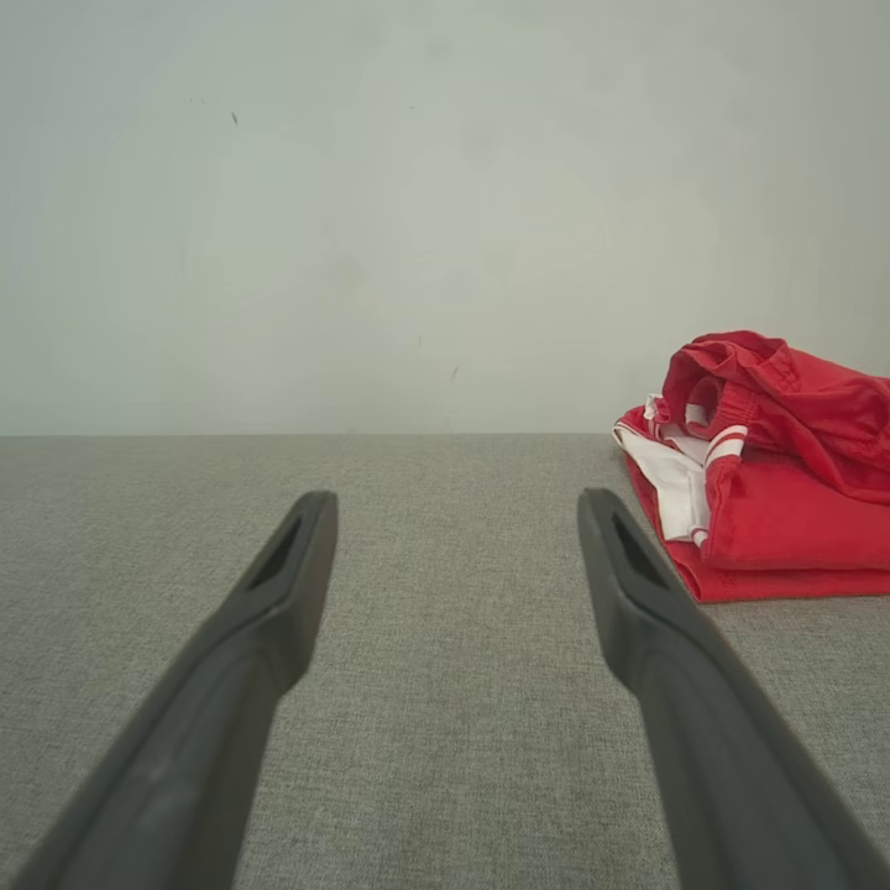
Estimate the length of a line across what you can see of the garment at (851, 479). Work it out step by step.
Actual size ≈ 9.6 cm
Endpoints: (850, 368), (854, 595)
Size in the image = √((854 - 850)² + (595 - 368)²) = 227 px
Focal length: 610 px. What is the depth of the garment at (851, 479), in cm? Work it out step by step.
Depth = focal length · actual size / size in the image = 610 · 9.6 / 227 = 25.8 cm
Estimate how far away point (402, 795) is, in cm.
16.8
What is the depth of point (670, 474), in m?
0.276
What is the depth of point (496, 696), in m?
0.198
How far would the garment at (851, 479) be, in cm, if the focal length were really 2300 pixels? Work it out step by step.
Depth = focal length · actual size / size in the image = 2300 · 9.6 / 227 = 97.3 cm
